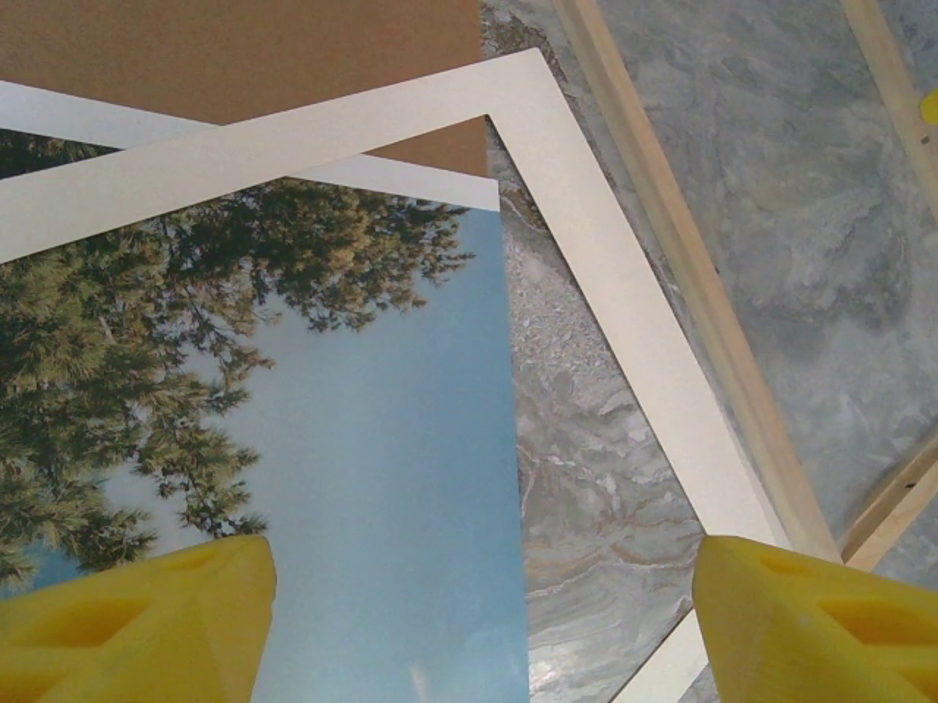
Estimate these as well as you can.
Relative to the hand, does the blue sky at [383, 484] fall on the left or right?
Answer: I'd say left.
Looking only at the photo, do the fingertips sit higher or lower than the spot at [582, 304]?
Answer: In the photo, the fingertips appear lower than the spot at [582, 304].
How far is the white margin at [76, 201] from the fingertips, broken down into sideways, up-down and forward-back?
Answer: Travel 5.3 inches left, 1.4 inches up and 4.7 inches forward.
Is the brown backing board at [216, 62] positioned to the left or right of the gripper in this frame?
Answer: From what I can see, left.
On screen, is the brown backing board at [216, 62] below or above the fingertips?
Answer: In the image, the brown backing board at [216, 62] is above the fingertips.
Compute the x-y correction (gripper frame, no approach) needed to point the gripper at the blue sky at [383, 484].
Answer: In the gripper's own frame, pointing the fingers straight at the blue sky at [383, 484] calls for a shift of 1.5 inches left and 2.6 inches down.
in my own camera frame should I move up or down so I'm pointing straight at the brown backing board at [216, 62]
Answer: Shift up, then it points at the brown backing board at [216, 62].
